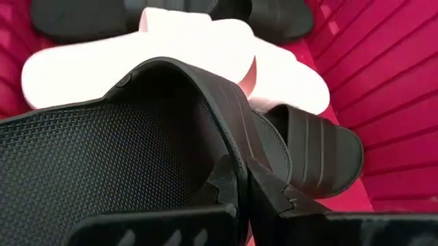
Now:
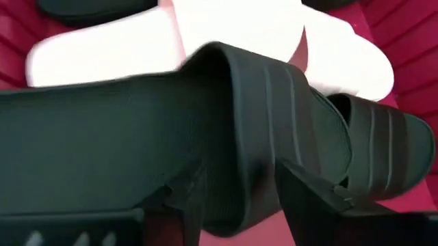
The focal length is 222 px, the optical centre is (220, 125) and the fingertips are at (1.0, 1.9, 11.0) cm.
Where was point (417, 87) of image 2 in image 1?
[348, 104]
